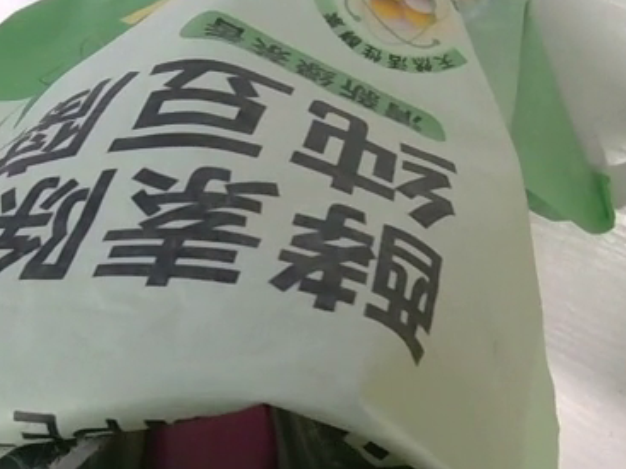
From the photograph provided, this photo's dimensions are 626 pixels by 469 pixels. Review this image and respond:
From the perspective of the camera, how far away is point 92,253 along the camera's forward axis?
0.340 feet

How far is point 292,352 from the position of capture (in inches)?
3.73

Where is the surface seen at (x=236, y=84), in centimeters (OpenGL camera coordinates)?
(-1.3, 2.5, -12.7)

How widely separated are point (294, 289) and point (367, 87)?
0.175 feet

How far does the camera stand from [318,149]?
122 millimetres

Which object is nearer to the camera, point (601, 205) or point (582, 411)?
point (601, 205)

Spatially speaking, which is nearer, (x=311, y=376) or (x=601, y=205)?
(x=311, y=376)

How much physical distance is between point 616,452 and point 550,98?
0.420 ft

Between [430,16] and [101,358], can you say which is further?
[430,16]

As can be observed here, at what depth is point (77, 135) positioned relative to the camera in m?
0.122

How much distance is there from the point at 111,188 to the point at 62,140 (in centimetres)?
1.9

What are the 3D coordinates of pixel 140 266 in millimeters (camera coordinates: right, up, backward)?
(-24, -5, -101)

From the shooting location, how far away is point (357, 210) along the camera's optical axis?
0.376 ft

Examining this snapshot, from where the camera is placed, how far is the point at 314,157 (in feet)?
0.395

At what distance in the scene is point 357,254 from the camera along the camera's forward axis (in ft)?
0.354

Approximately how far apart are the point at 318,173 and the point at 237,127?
0.050ft

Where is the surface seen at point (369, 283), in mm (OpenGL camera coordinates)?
(8, -7, -105)

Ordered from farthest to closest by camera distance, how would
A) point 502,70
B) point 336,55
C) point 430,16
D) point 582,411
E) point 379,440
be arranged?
point 582,411 → point 502,70 → point 430,16 → point 336,55 → point 379,440

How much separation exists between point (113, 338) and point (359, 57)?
0.079 m

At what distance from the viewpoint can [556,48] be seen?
23.9cm

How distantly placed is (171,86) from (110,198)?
0.085 feet

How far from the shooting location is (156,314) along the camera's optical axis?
0.097 m

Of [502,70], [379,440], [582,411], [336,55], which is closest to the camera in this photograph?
[379,440]
